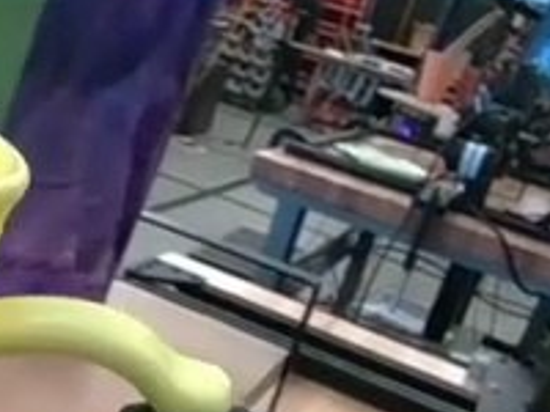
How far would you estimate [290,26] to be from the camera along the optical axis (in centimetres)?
550.1

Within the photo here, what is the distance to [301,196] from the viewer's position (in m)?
1.829

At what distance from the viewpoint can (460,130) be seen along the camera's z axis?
171.6cm

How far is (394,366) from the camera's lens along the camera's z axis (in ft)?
2.589

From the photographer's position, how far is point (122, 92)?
0.980 feet

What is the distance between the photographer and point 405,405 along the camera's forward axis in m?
0.737

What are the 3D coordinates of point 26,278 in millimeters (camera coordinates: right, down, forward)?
(-90, 26, 312)

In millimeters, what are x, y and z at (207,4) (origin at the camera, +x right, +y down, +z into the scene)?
(-24, -68, 311)

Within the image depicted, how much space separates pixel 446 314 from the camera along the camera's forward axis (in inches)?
128.17

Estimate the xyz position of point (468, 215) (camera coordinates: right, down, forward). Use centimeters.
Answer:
(36.3, 2.4, 181.2)

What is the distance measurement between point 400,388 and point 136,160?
0.486m

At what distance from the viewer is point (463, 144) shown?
5.445 feet

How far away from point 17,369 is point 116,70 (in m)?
0.105

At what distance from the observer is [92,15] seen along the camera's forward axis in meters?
0.283
